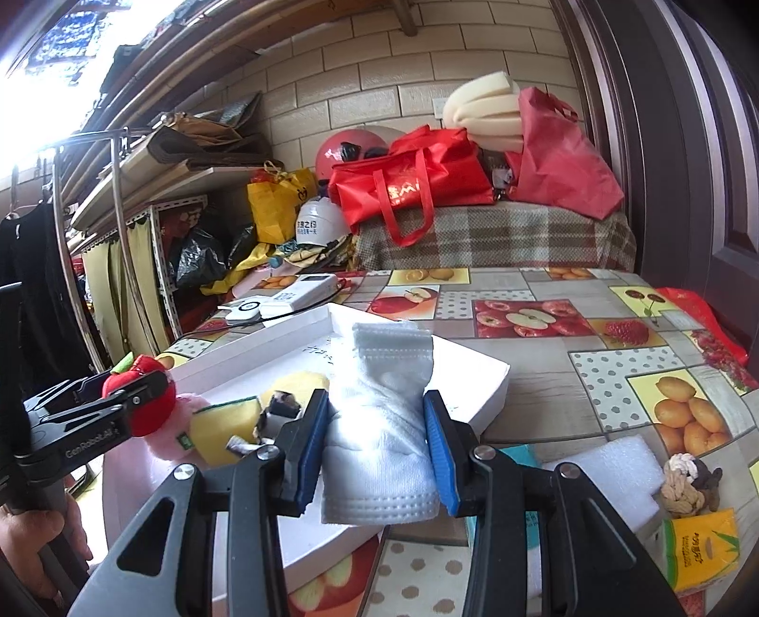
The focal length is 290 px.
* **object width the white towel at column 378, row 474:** 3.5 cm
